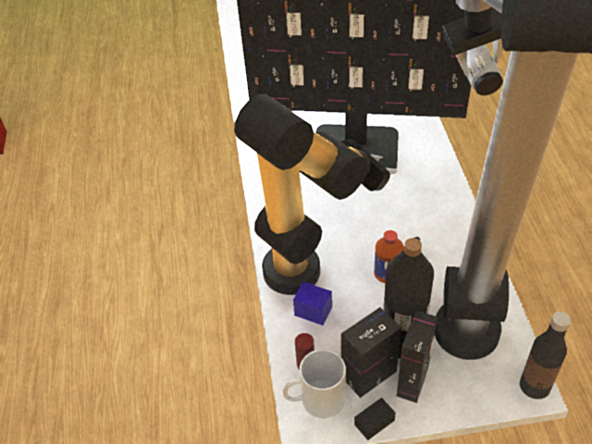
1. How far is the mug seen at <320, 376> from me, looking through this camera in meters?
1.45m
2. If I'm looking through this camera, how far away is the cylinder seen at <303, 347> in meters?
1.42m
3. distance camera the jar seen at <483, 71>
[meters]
1.47m
